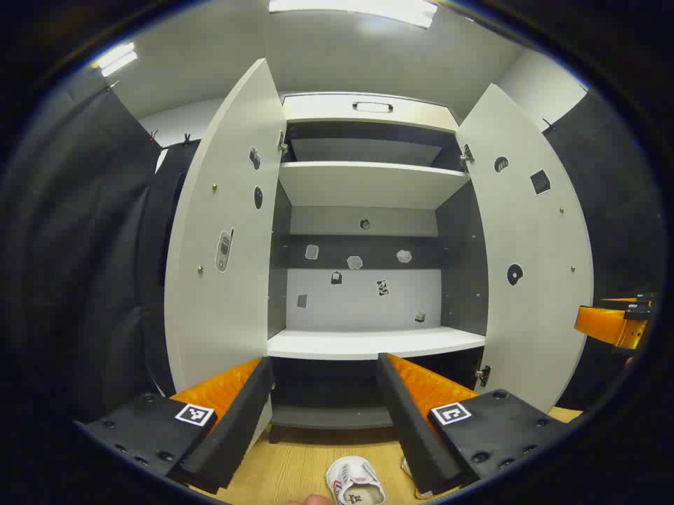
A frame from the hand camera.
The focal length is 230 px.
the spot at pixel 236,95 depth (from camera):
221 mm
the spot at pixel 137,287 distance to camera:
694 mm
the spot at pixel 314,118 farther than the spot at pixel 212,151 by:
344 mm
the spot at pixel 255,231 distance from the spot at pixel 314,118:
448 mm
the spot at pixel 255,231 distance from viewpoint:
363 mm
